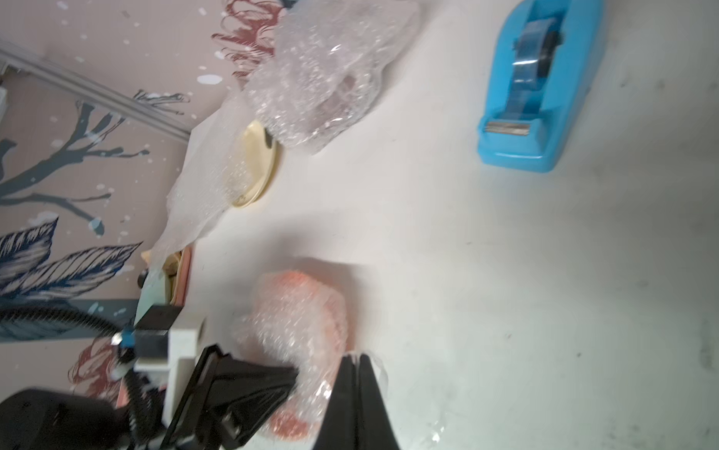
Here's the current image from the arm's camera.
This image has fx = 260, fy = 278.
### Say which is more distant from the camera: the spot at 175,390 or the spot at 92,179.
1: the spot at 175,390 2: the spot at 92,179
2

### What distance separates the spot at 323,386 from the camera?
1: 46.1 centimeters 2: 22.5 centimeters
2

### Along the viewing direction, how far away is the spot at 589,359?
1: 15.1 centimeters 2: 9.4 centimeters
1

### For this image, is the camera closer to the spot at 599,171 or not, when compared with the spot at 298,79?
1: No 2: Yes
2

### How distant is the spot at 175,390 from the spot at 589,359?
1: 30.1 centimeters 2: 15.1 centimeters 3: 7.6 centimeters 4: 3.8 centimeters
1

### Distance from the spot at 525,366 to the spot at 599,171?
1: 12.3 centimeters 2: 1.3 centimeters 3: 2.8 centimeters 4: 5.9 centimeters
1

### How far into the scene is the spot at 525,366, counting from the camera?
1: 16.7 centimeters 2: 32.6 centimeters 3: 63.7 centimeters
1

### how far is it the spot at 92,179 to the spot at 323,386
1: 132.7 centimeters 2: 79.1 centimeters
2

